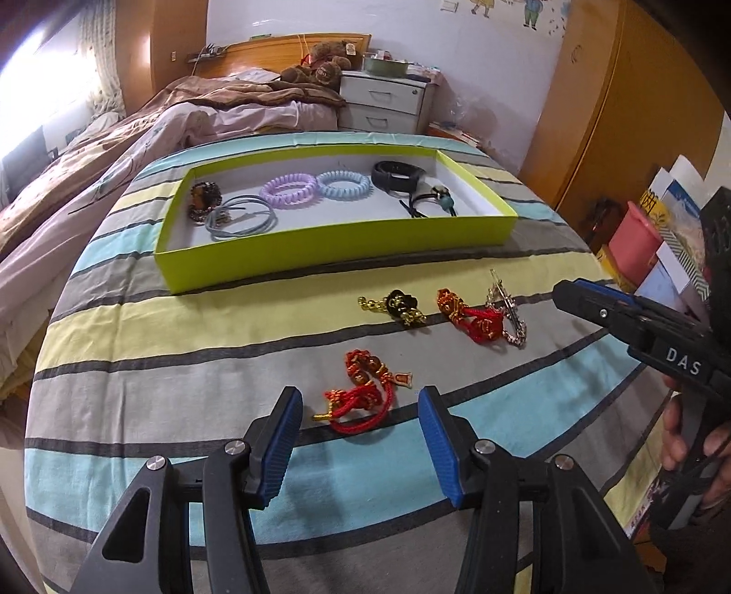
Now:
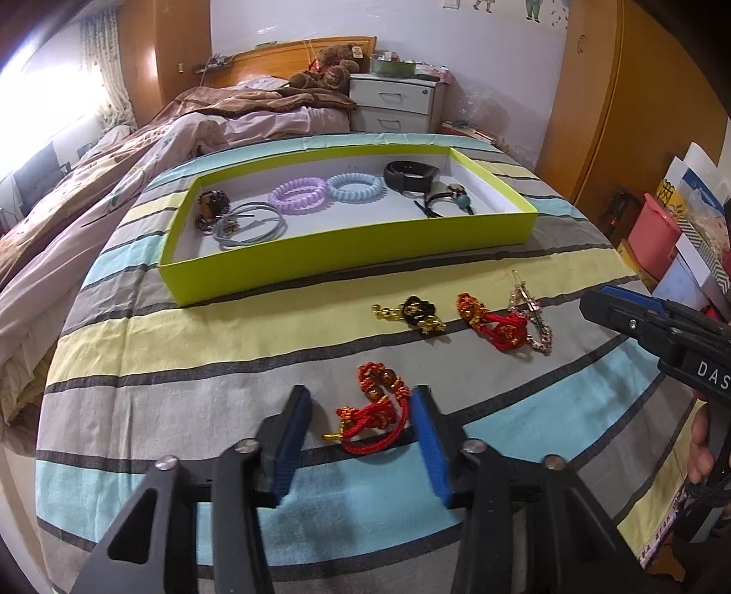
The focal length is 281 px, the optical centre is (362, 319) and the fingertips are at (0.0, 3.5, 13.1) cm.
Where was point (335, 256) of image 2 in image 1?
[324, 250]
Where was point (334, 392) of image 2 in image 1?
[323, 376]
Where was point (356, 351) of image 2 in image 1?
[343, 339]
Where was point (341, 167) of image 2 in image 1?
[330, 165]
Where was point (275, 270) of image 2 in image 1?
[267, 261]
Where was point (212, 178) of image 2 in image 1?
[205, 169]
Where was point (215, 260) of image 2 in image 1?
[207, 250]
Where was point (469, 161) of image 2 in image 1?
[455, 164]
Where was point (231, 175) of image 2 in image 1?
[224, 168]
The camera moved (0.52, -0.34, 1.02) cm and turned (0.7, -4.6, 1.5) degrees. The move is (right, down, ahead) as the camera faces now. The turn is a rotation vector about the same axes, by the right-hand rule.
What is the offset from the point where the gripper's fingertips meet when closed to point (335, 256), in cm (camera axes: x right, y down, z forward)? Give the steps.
In image 1: (324, 250)
Lens distortion: small
With the camera's turn undone = (324, 250) rotated by (-0.7, 4.6, -1.5) degrees = (345, 255)
Shift in x = 345 − 335 = 10 px
Pixels from centre = 345 − 362 = -17 px
Depth = (focal length × move right − pixels from centre × move ahead) / shift = (281 × 0.52 − (-17) × 1.02) / 10 = (146.12 − (-17.34)) / 10 = 163.46 / 10 = 16.3 cm
Right of the camera = (x − centre x) × depth / focal length = (335 − 362) × 16.3 / 281 = -1.6 cm
Down from the camera = (y − centre y) × depth / focal length = (256 − 319) × 16.3 / 281 = -3.7 cm
From the fingertips = (right, down, depth) − fingertips = (-1.6, -3.7, 16.3) − (0.0, 3.5, 13.1) = (-1.6, -7.2, 3.2) cm
Is that point where the fingertips would close? no
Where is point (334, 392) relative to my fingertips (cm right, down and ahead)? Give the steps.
In image 1: (323, 376)
Lens distortion: small
With the camera's turn undone = (323, 376) rotated by (-0.7, 4.6, -1.5) degrees = (347, 380)
Shift in x = 347 − 334 = 13 px
Pixels from centre = 347 − 362 = -15 px
Depth = (focal length × move right − pixels from centre × move ahead) / shift = (281 × 0.52 − (-15) × 1.02) / 13 = (146.12 − (-15.3)) / 13 = 161.42 / 13 = 12.4 cm
Right of the camera = (x − centre x) × depth / focal length = (334 − 362) × 12.4 / 281 = -1.2 cm
Down from the camera = (y − centre y) × depth / focal length = (392 − 319) × 12.4 / 281 = 3.2 cm
From the fingertips = (right, down, depth) − fingertips = (-1.2, 3.2, 12.4) − (0.0, 3.5, 13.1) = (-1.2, -0.3, -0.7) cm
Is that point where the fingertips would close? yes
